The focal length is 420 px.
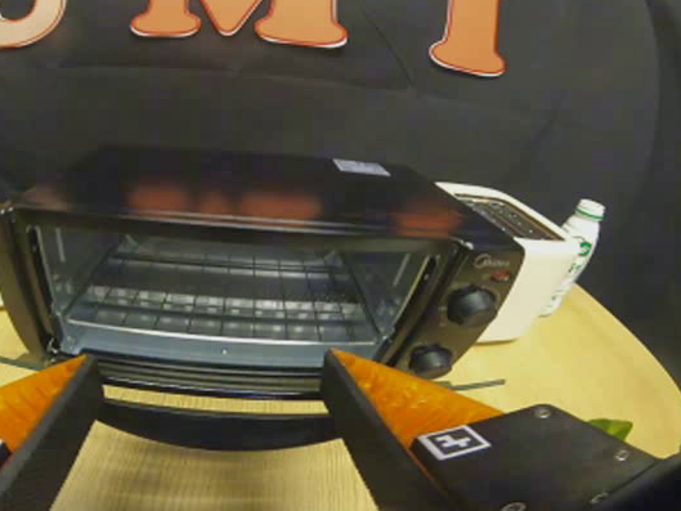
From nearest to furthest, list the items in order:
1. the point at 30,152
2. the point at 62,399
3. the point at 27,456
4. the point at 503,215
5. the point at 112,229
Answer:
the point at 27,456
the point at 62,399
the point at 112,229
the point at 503,215
the point at 30,152

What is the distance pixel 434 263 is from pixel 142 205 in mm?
197

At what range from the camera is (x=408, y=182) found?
390mm

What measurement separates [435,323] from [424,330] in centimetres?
1.0

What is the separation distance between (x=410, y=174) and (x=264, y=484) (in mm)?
347

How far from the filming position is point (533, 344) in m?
0.503

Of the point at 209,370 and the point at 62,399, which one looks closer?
the point at 62,399

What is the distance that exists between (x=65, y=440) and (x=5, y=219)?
0.205 m

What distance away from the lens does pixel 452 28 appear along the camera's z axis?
653 millimetres

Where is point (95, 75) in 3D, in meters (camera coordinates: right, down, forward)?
(-0.424, -0.378, 0.602)

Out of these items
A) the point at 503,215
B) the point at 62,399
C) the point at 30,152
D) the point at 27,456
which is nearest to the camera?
the point at 27,456

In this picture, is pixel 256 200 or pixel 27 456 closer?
pixel 27 456

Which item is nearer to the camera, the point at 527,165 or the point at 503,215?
the point at 503,215

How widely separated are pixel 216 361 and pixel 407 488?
0.297 m

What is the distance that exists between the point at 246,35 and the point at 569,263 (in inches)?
24.41

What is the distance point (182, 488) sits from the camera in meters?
0.241

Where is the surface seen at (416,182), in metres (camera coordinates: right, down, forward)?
(0.075, -0.077, 0.394)

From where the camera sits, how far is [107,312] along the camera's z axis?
1.194 feet

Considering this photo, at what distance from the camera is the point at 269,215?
0.262 meters

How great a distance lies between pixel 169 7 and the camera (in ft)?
1.830

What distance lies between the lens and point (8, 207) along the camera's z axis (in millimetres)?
210

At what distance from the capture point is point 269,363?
1.164ft

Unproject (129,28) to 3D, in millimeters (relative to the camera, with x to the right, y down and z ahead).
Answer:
(-342, -458, 567)
